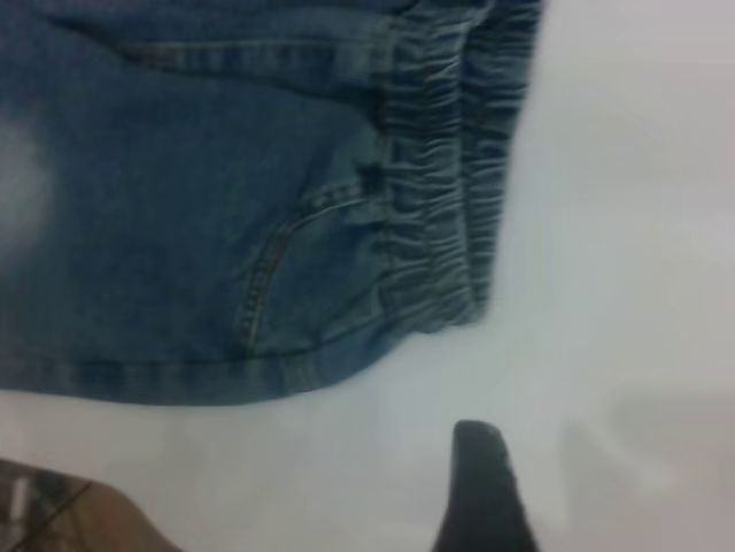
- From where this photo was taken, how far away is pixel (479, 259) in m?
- Looking through the camera, pixel (479, 259) is about 0.340 meters away.
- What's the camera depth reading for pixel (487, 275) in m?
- Pixel (487, 275) appears at a camera distance of 0.341 meters.
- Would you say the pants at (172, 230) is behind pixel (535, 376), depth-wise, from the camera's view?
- Yes.
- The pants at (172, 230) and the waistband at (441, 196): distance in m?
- A straight line from the pants at (172, 230) to the waistband at (441, 196) would be 0.149 meters long.
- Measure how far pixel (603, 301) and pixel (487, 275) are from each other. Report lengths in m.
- A straight line from pixel (603, 301) to pixel (487, 275) would be 0.055 meters long.
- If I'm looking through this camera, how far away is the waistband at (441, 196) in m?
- The z-distance from the camera to the waistband at (441, 196) is 0.345 meters.
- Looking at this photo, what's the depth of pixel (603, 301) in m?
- Along the camera's viewing axis, pixel (603, 301) is 0.331 meters out.
